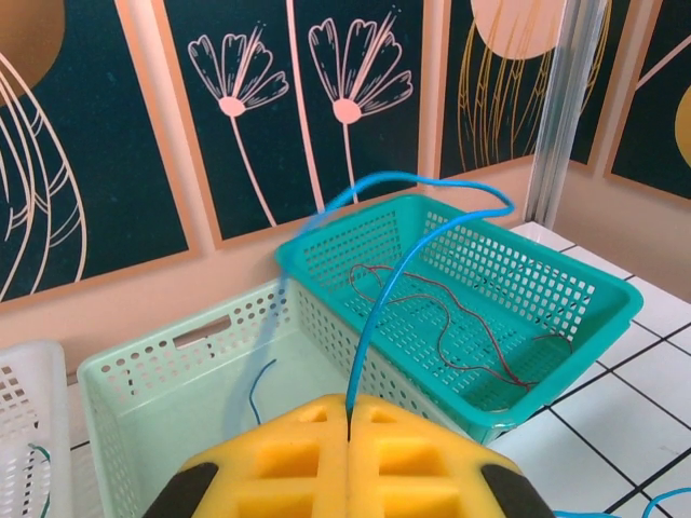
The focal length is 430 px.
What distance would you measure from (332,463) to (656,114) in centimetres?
73.1

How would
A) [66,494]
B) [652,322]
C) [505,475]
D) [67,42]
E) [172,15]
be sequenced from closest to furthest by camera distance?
[505,475] < [66,494] < [67,42] < [172,15] < [652,322]

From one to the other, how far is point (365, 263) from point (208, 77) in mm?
325

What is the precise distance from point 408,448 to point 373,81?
0.546m

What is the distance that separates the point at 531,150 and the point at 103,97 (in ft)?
2.152

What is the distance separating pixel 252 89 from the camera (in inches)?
19.16

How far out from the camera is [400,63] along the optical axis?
21.81 inches

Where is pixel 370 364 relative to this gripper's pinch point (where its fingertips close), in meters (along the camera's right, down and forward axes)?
(0.026, 0.069, 0.337)

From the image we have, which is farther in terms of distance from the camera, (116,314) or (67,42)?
(116,314)

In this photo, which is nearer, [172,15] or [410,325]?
[172,15]

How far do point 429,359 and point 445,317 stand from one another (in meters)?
0.079

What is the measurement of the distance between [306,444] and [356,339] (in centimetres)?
37.0

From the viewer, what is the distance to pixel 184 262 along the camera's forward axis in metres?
0.549

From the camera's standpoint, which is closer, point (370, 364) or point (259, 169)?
point (370, 364)

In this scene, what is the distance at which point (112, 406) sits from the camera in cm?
45.9

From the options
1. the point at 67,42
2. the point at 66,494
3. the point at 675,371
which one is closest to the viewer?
the point at 66,494

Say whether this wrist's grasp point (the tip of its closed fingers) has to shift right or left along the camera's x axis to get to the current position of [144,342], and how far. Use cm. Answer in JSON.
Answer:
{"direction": "left", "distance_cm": 21.5}

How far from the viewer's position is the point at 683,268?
24.31 inches

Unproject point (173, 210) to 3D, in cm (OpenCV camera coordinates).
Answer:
(-20.5, -6.1, 51.2)

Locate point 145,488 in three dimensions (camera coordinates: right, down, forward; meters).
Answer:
(-0.187, 0.214, 0.399)

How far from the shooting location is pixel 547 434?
1.393 feet

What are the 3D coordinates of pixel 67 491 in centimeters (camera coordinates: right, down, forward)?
(-19.8, 16.6, 30.4)

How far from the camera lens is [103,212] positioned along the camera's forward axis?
1.566 feet

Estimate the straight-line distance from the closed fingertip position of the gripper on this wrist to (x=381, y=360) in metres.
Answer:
0.325

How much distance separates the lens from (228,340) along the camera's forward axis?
0.516 m

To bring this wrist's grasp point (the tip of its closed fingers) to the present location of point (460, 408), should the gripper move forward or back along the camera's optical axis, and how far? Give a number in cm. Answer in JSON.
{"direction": "forward", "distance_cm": 24.1}

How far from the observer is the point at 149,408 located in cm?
47.5
